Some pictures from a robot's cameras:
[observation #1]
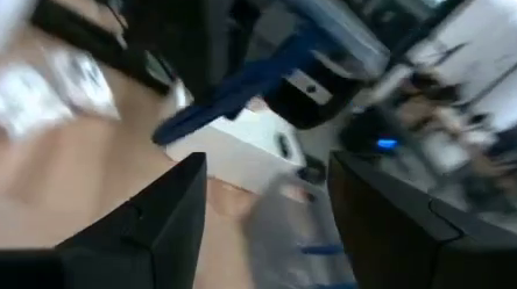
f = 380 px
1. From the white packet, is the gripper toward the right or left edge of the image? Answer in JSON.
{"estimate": "right"}
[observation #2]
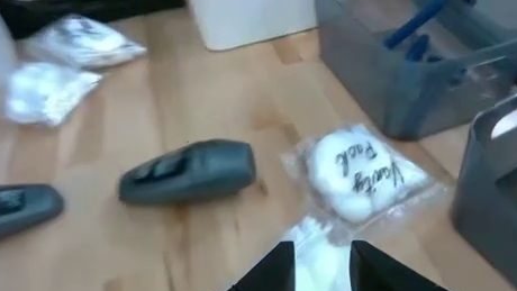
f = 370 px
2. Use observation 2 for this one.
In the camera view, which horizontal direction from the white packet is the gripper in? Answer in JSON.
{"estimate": "right"}
